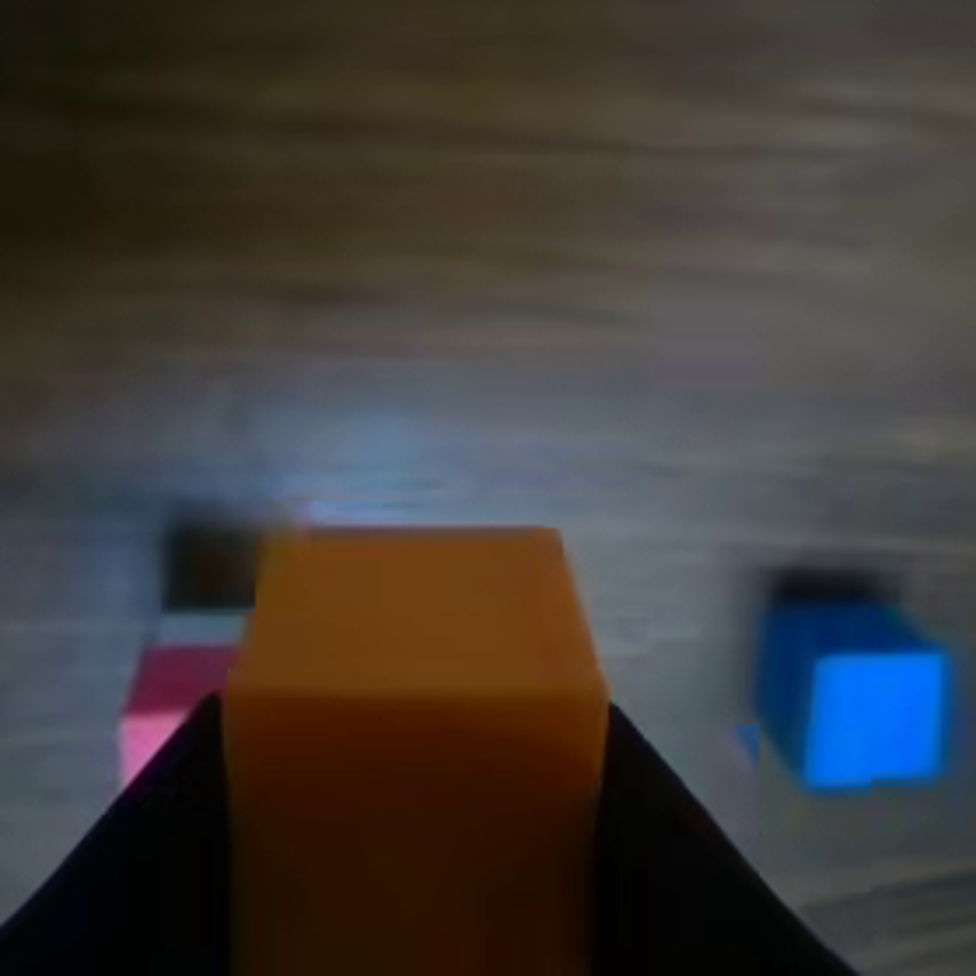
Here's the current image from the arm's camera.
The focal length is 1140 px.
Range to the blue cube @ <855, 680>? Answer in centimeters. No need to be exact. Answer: 21 centimeters
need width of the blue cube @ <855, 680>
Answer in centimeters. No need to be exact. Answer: 4 centimeters
